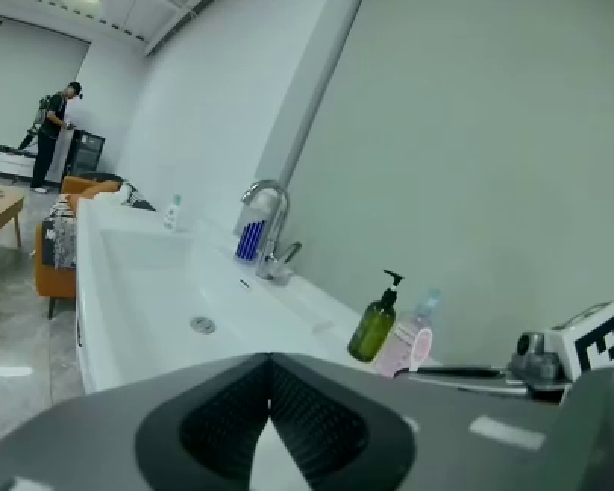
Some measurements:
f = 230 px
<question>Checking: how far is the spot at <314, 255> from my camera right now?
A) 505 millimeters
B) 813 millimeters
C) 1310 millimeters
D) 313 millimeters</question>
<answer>B</answer>
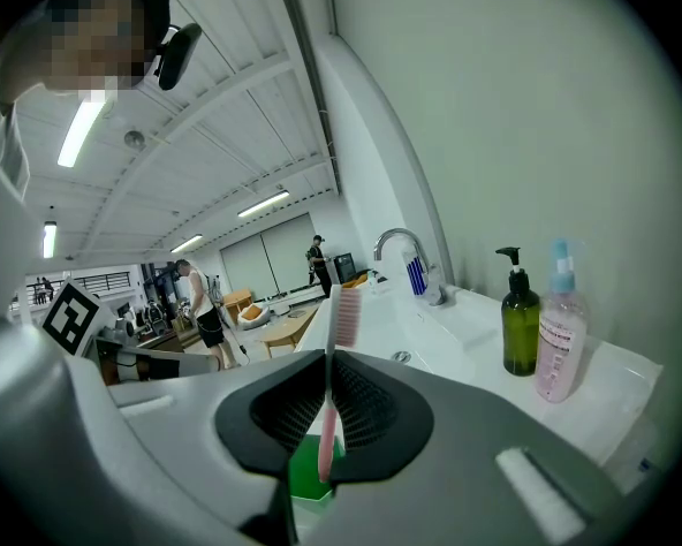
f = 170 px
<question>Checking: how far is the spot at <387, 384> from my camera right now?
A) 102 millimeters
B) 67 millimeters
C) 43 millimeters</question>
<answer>B</answer>
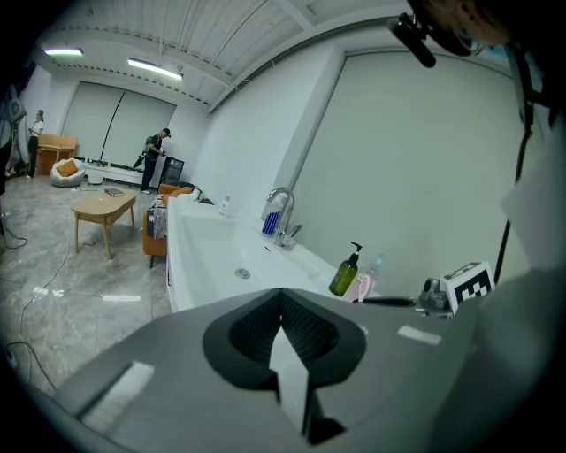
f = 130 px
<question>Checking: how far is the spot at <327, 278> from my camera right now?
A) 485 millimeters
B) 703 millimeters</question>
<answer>A</answer>
